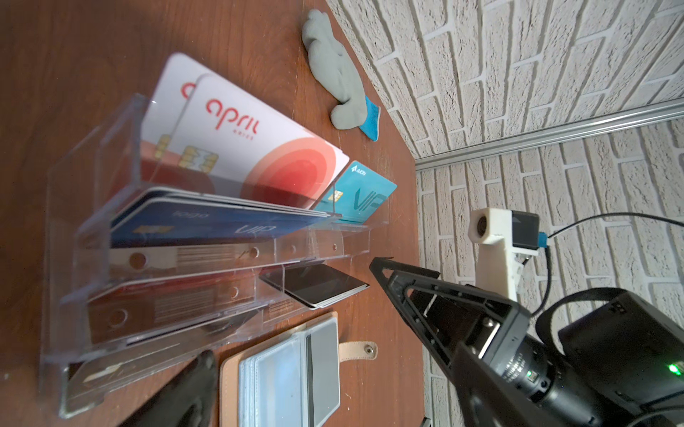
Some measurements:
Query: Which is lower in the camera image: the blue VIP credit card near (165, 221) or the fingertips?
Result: the fingertips
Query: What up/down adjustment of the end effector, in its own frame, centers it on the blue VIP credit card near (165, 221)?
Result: up: 0.051 metres
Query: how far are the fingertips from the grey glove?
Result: around 0.337 metres
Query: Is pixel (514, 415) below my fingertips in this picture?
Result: yes
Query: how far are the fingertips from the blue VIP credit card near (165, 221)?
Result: around 0.078 metres
